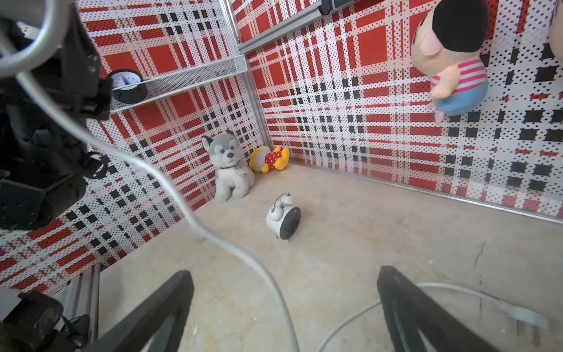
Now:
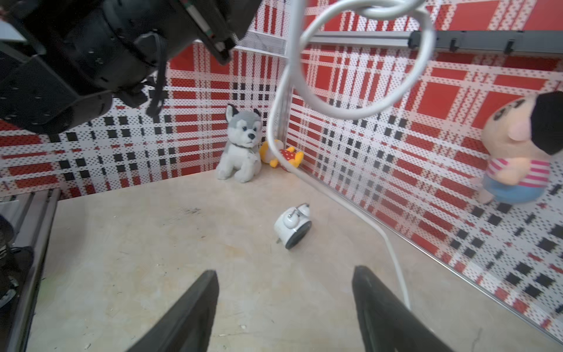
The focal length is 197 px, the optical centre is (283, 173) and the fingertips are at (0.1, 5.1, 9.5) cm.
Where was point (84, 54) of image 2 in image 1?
[30, 164]
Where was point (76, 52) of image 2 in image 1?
[26, 165]
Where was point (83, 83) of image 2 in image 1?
[46, 180]
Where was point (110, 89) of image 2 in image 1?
[71, 173]
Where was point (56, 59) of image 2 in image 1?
[18, 175]
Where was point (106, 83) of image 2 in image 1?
[61, 172]
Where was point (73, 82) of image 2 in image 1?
[36, 183]
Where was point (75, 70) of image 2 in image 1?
[37, 175]
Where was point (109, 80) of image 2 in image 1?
[60, 169]
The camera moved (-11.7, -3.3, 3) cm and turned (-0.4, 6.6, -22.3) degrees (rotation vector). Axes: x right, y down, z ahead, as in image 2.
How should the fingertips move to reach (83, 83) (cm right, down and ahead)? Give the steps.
Same point in image 1: (46, 180)
Lens distortion: small
Without the rotation = (46, 180) rotated by (0.4, -6.6, 22.3) degrees = (0, 69)
Parallax in x = 0 - 83 = -83 px
Pixels from centre = 0 - 283 = -283 px
Depth = (focal length * move right - pixels from centre * move ahead) / parallax = (197 * (-11.7) - (-283) * 3) / (-83) = (-2304.9 - (-849)) / (-83) = -1455.9 / (-83) = 17.5 cm
Right of the camera ~ -17.8 cm
Down from the camera ~ -7.4 cm
From the fingertips = (right, down, depth) - fingertips = (-17.8, -7.4, 17.5) - (0.1, 5.1, 9.5) = (-17.9, -12.5, 8.0) cm
Between the fingers? no
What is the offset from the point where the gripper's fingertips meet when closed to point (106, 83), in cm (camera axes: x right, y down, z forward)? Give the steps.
Same point in image 1: (61, 172)
Lens distortion: small
Without the rotation = (61, 172) rotated by (0.4, -6.6, 22.3) degrees = (23, 68)
Parallax in x = 23 - 106 = -83 px
Pixels from centre = 23 - 283 = -260 px
Depth = (focal length * move right - pixels from centre * move ahead) / parallax = (197 * (-11.7) - (-260) * 3) / (-83) = (-2304.9 - (-780)) / (-83) = -1524.9 / (-83) = 18.4 cm
Right of the camera ~ -16.6 cm
Down from the camera ~ -7.8 cm
From the fingertips = (right, down, depth) - fingertips = (-16.6, -7.8, 18.4) - (0.1, 5.1, 9.5) = (-16.7, -12.9, 8.9) cm
Between the fingers? no
